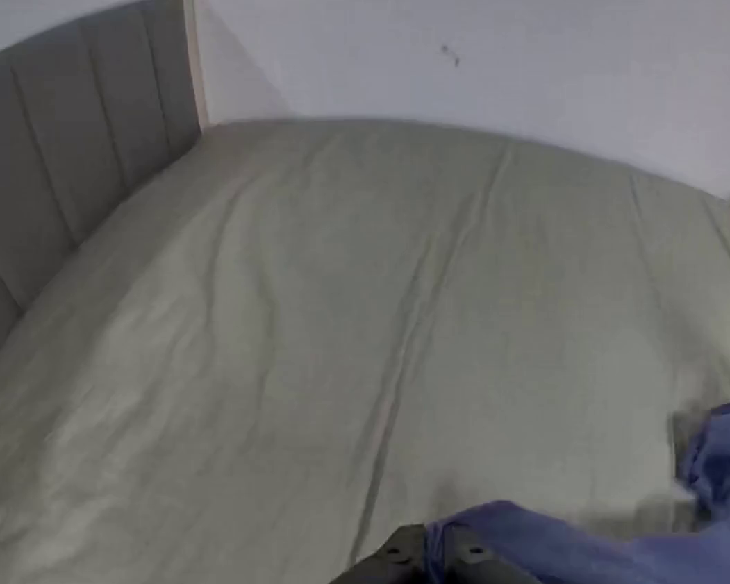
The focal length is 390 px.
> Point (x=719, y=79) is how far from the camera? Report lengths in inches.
22.9 in.
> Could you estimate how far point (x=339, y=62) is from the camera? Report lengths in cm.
81.5 cm.
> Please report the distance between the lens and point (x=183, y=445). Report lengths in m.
0.302 m.
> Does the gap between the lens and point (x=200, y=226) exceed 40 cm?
Yes.
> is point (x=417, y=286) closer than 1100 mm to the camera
Yes.
